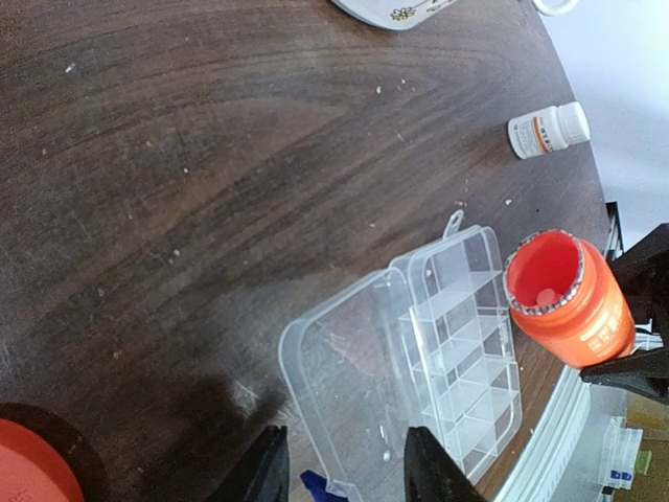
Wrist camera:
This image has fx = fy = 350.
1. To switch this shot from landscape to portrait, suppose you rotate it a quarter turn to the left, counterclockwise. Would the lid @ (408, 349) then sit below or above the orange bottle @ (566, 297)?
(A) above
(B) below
(B)
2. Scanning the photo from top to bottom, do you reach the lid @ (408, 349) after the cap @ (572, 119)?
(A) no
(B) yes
(B)
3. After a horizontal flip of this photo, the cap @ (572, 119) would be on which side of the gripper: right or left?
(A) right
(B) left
(B)
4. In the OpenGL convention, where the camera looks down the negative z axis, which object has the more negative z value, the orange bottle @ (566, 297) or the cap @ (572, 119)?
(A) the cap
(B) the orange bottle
(A)
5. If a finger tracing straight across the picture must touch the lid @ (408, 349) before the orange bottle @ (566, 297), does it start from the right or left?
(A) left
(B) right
(A)
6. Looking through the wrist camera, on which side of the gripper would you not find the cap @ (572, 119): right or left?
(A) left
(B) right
(A)
